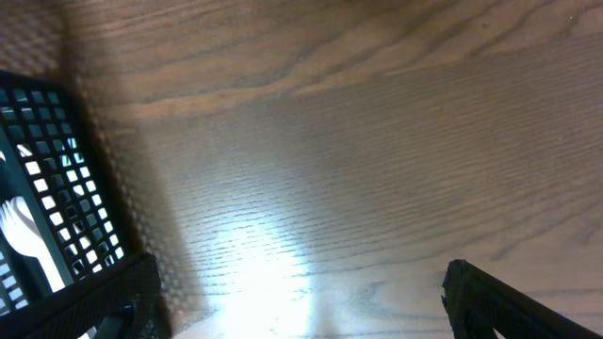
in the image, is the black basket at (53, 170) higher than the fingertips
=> Yes.
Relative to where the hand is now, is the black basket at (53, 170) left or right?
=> From what I can see, left.
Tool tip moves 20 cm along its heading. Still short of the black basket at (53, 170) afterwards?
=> No
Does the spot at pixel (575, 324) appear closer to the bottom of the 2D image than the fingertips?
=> Yes.
